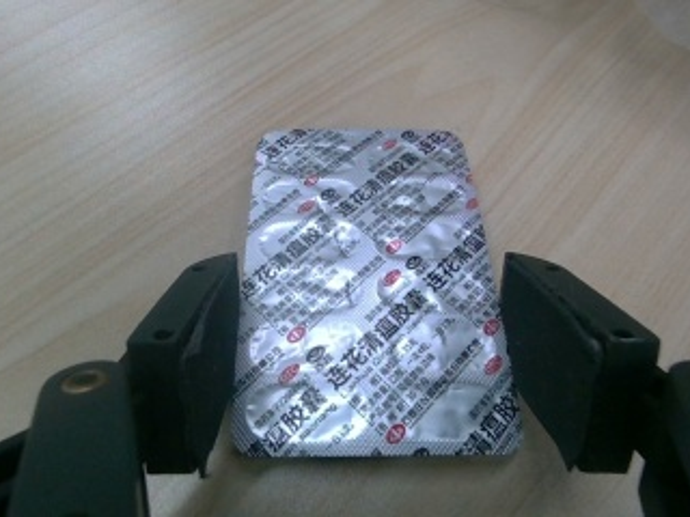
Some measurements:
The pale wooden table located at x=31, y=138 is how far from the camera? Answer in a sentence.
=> The distance from the camera to the pale wooden table located at x=31, y=138 is 13.6 centimetres.
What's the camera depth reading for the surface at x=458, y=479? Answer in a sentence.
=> Seen from the camera, the surface at x=458, y=479 lies at a depth of 9.5 centimetres.
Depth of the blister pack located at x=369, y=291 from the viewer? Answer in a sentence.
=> The estimated depth of the blister pack located at x=369, y=291 from the camera is 9.2 centimetres.
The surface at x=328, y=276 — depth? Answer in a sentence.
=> Along the camera's viewing axis, the surface at x=328, y=276 is 9.8 centimetres out.
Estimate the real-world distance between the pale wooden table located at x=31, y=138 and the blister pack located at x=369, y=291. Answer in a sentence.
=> From the pale wooden table located at x=31, y=138 to the blister pack located at x=369, y=291 it is 11.7 centimetres.
